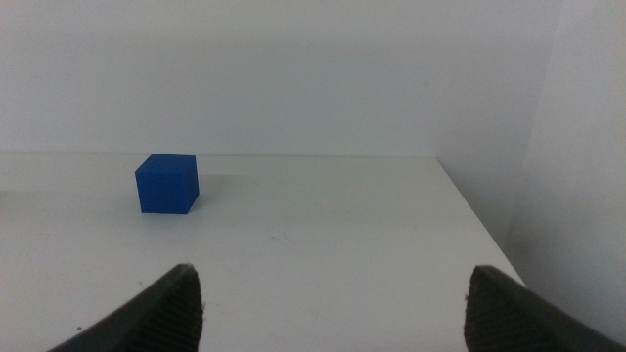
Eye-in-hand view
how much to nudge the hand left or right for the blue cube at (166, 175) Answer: 16.4 centimetres left
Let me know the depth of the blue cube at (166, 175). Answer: 47.6 centimetres
